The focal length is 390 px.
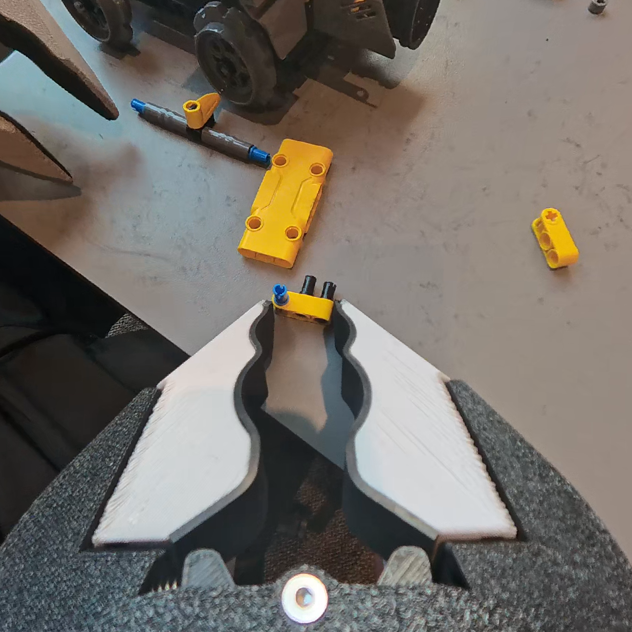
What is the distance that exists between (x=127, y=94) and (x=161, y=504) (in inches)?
8.04

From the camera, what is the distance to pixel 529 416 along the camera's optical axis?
139 mm

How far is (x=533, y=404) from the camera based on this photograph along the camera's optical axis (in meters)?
0.141

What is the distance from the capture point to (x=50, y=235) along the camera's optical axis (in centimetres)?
17.0

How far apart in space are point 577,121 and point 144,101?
19.8cm

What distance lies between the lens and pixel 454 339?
0.495ft

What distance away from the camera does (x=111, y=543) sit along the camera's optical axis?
2.30 inches

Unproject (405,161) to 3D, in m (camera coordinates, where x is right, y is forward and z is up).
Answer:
(0.040, 0.182, 0.066)

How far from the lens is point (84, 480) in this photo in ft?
0.224

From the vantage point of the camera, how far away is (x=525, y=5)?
0.217 metres

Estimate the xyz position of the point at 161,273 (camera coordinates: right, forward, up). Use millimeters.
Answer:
(-64, 163, 16)

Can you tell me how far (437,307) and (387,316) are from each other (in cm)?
2.0

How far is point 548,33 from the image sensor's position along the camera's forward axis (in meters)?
0.209

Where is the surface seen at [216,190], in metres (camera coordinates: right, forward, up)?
(-0.044, 0.178, 0.053)

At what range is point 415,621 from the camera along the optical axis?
0.152ft
